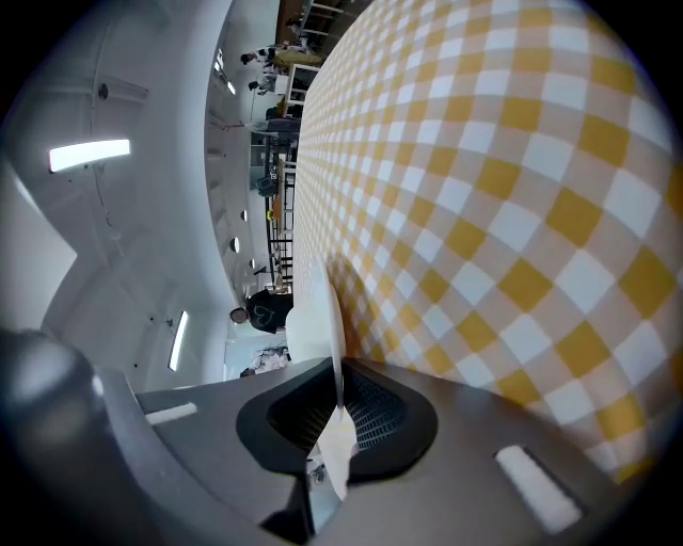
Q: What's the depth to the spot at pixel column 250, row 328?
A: The camera sees the spot at pixel column 250, row 328 at a depth of 3.59 m.
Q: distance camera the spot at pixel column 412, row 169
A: Measured from the camera, the spot at pixel column 412, row 169 is 0.06 m away.
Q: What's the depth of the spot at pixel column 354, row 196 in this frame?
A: The distance from the camera to the spot at pixel column 354, row 196 is 0.11 m.
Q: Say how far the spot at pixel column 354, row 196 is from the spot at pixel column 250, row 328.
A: Measured point to point, the spot at pixel column 354, row 196 and the spot at pixel column 250, row 328 are 4.40 m apart.
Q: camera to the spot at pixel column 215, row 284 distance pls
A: From the viewpoint of this photo, the spot at pixel column 215, row 284 is 3.33 m away.
